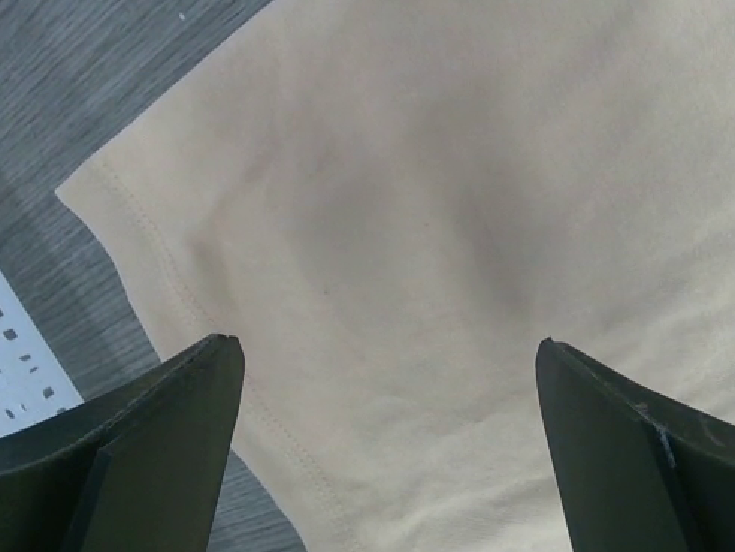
Camera distance of the surface at (463,12)? Tell me briefly. Answer: Around 0.146 meters.
Pick the farther one: the surface at (565,201) or the surface at (97,430). Tell me briefly. Answer: Farther: the surface at (565,201)
Work out how far the surface at (430,133) is from the camera's viewpoint. Answer in a sentence. Answer: The surface at (430,133) sits about 0.159 meters away.
checking depth order, the surface at (271,359) or the surface at (477,189) nearer the camera? Tell me briefly. Answer: the surface at (477,189)
what's the real distance the surface at (97,430) to the surface at (430,133)
Tell me briefly. Answer: About 0.109 meters apart.
Please estimate how far the surface at (463,12) lies from the surface at (271,359). Tell me briefly. Answer: Around 0.123 meters.
